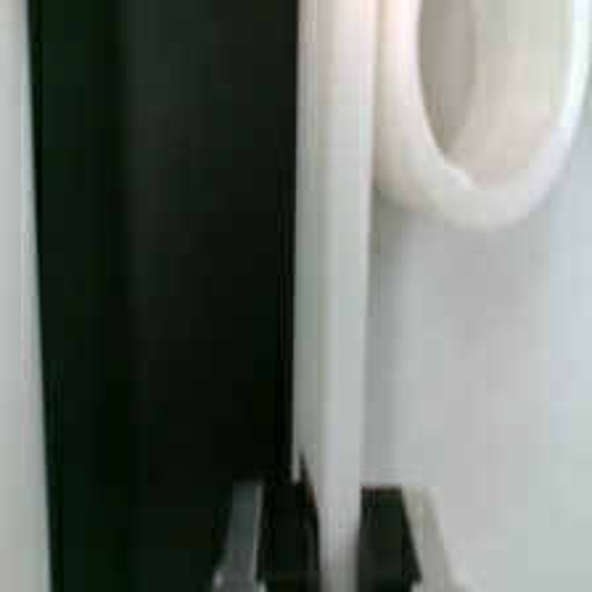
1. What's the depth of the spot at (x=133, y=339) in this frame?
About 9.7 centimeters.
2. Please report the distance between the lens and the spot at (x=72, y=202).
About 9.2 centimeters.
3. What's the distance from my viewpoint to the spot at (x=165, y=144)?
About 9.3 centimeters.
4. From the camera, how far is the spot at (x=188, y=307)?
About 9.8 centimeters.
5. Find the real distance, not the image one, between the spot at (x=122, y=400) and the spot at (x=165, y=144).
About 3.5 centimeters.
